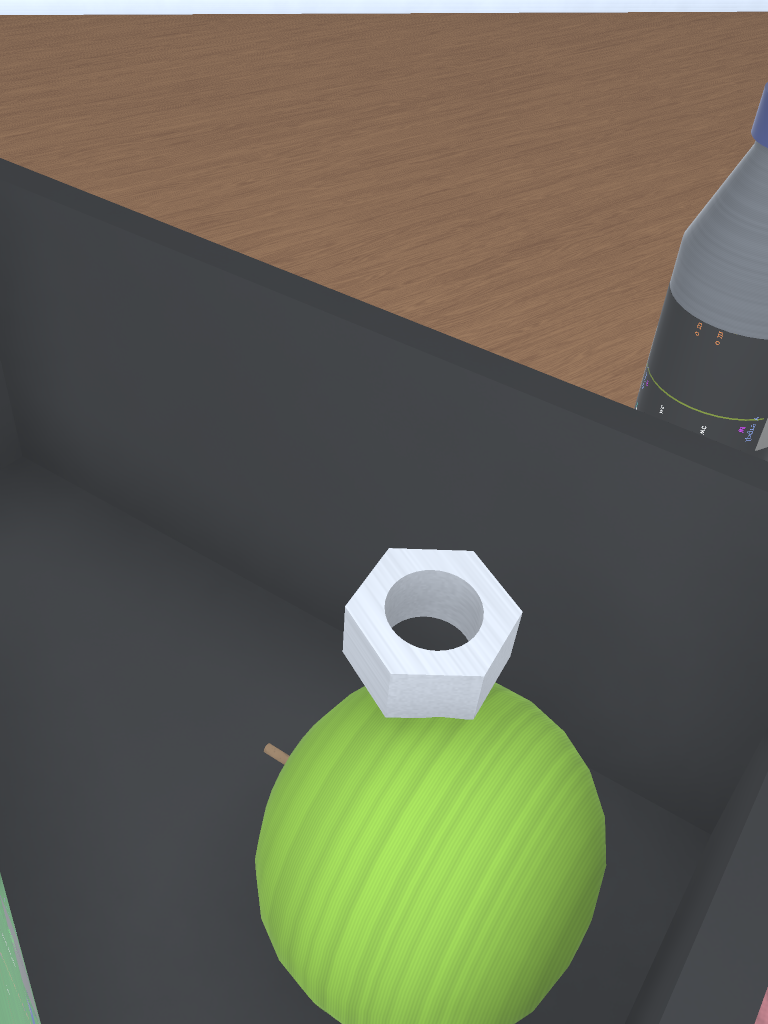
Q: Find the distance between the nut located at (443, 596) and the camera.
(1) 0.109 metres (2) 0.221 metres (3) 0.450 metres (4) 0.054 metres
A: (2) 0.221 metres
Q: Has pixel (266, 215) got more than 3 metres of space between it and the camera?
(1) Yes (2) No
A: (2) No
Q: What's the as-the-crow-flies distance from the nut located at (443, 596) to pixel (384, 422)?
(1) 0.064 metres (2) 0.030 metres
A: (1) 0.064 metres
